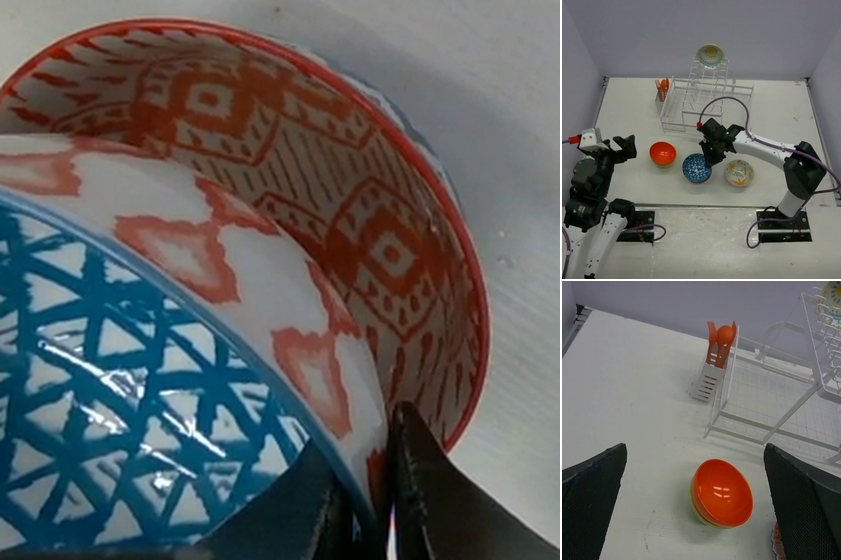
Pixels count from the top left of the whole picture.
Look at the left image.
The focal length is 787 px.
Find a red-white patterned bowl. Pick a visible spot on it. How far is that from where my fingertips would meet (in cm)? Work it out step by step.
Where the fingertips would meet: at (377, 397), depth ~ 14.9 cm
Red-white patterned bowl: at (308, 172), depth ~ 17.6 cm
Ahead = object depth - fingertip depth = 17.6 - 14.9 = 2.7 cm
Right of the fingertips ~ -1.6 cm
Down from the fingertips ~ -4.7 cm
Straight-line distance = sqrt(ahead**2 + right**2 + down**2) = sqrt(2.7**2 + (-1.6)**2 + (-4.7)**2) = 5.7 cm
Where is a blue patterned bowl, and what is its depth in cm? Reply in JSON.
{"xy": [31, 351], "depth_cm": 17.2}
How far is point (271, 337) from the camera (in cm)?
10.7
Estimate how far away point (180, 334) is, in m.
0.175
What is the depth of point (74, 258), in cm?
16.6
